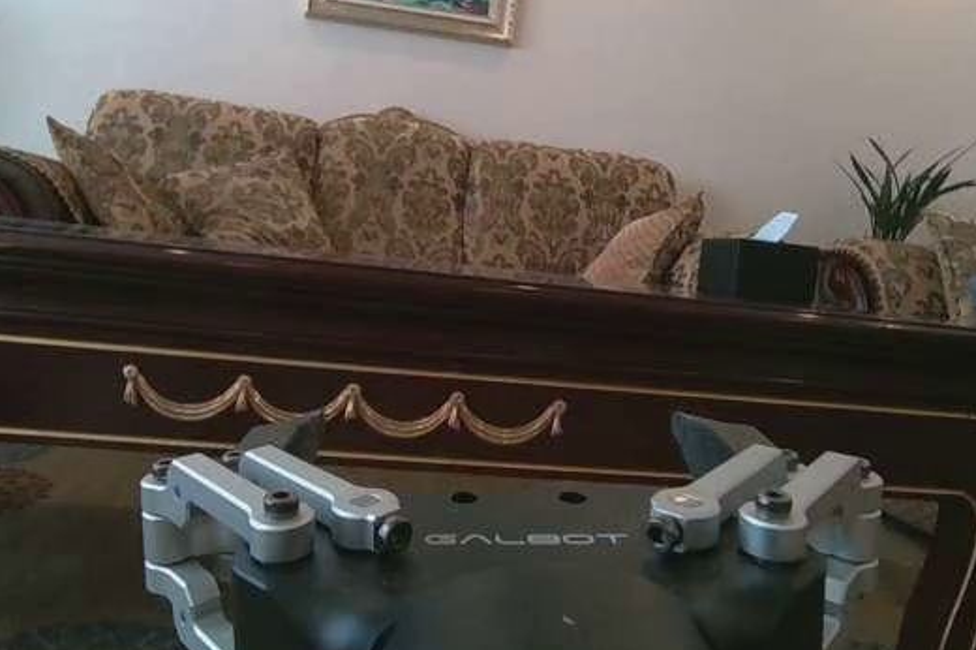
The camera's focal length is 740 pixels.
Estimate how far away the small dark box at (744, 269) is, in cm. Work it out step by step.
True size ≈ 15.8 cm
Edges: (701, 265), (815, 277)
Apparent size = √((815 − 701)² + (277 − 265)²) = 115 px
Depth = focal length × true size / apparent size = 740 × 15.8 / 115 = 101.7 cm
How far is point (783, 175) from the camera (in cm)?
310.5
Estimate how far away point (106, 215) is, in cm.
193.8
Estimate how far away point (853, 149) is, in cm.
314.8
